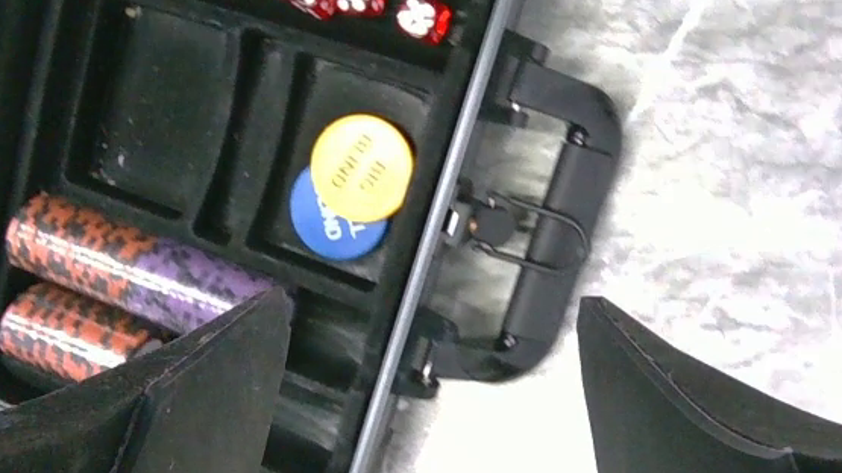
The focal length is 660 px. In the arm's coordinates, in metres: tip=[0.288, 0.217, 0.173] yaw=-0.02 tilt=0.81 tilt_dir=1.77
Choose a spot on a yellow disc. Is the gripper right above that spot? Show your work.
Yellow disc: pixel (360, 159)
Going straight down, the gripper lands at: (521, 235)
Error right in the image ≈ -0.072 m
Error up in the image ≈ 0.035 m
Image right, in the arm's axes = (cos(yaw), sin(yaw)) = (cos(-0.02), sin(-0.02)) = (1.000, -0.020)
Image up, in the arm's axes = (-sin(yaw), cos(yaw)) = (0.020, 1.000)
Move = error right * image right + error up * image up = -0.072 * (1.000, -0.020) + 0.035 * (0.020, 1.000) = (-0.071, 0.036) m
New position = tip + move = (0.288, 0.217) + (-0.071, 0.036) = (0.217, 0.253) m
Distance to move = sqrt((-0.071)^2 + 0.036^2) = 0.080 m
Lined up (within 0.02 m)? 0.080 >= 0.02, so no
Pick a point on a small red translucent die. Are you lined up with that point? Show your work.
Small red translucent die: pixel (422, 18)
Going straight down, the gripper lands at: (521, 235)
Error right in the image ≈ -0.040 m
Error up in the image ≈ 0.094 m
Image right, in the arm's axes = (cos(yaw), sin(yaw)) = (cos(-0.02), sin(-0.02)) = (1.000, -0.020)
Image up, in the arm's axes = (-sin(yaw), cos(yaw)) = (0.020, 1.000)
Move = error right * image right + error up * image up = -0.040 * (1.000, -0.020) + 0.094 * (0.020, 1.000) = (-0.038, 0.095) m
New position = tip + move = (0.288, 0.217) + (-0.038, 0.095) = (0.250, 0.312) m
Distance to move = sqrt((-0.038)^2 + 0.095^2) = 0.102 m
Lined up (within 0.02 m)? 0.102 >= 0.02, so no
